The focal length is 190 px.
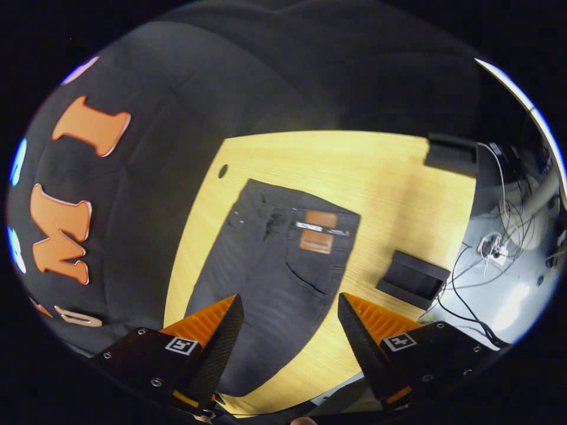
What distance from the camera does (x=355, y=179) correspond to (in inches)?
10.39

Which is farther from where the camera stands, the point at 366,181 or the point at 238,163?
the point at 238,163

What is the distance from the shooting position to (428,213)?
17.6cm

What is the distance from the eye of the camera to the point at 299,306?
0.772 ft

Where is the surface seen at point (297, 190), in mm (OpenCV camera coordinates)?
(26, -43, 332)

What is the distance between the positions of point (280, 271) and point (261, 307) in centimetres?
8.0

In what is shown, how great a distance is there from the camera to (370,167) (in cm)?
25.3

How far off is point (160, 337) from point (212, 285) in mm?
387

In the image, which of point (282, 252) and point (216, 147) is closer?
point (282, 252)

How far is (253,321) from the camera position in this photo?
10.71 inches

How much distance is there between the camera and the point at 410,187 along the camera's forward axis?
203mm

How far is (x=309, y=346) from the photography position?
201 millimetres

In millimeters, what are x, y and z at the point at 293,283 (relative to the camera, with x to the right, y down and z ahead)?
(14, 117, 256)

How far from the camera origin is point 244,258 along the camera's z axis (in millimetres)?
354

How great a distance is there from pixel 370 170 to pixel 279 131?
617 millimetres

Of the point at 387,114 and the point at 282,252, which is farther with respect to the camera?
the point at 387,114

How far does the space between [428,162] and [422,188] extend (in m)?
0.043

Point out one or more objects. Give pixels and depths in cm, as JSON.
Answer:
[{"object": "jeans", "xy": [277, 265], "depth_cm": 28.8}, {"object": "table", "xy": [378, 171], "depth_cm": 24.2}, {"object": "black block", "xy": [413, 277], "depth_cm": 15.6}]
